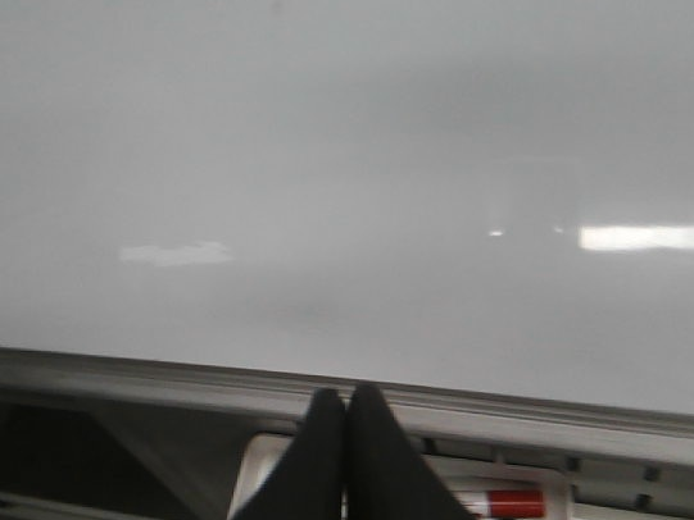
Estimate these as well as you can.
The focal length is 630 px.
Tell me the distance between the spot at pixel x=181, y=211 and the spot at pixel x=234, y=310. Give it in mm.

48 mm

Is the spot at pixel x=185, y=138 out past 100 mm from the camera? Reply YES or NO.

YES

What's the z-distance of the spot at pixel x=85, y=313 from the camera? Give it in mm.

295 mm

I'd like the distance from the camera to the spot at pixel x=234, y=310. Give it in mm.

269 mm

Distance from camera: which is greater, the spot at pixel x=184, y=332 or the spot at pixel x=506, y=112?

The spot at pixel x=184, y=332

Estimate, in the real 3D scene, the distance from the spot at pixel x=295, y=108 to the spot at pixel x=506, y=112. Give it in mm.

81 mm

